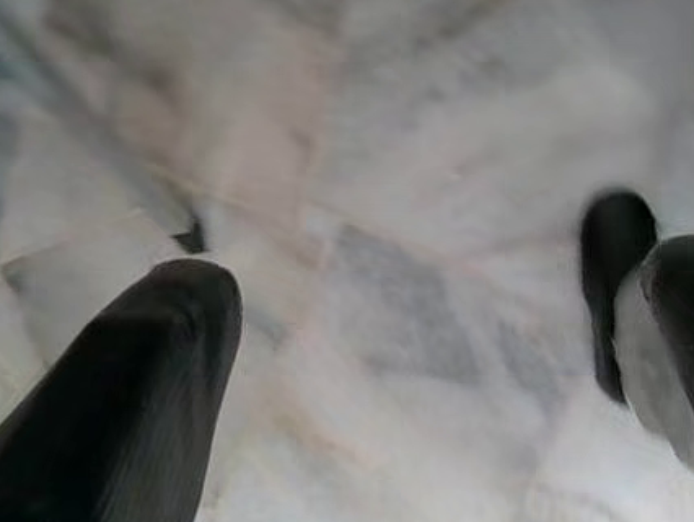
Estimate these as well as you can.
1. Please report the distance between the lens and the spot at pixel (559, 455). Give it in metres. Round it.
Approximately 0.60 metres
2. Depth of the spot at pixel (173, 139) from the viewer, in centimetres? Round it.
Approximately 66 centimetres
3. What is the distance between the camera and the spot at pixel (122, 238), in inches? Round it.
Approximately 27 inches
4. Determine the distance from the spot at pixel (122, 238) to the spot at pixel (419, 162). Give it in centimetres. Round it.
Approximately 31 centimetres
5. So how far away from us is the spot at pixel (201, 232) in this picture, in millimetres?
Approximately 661 millimetres
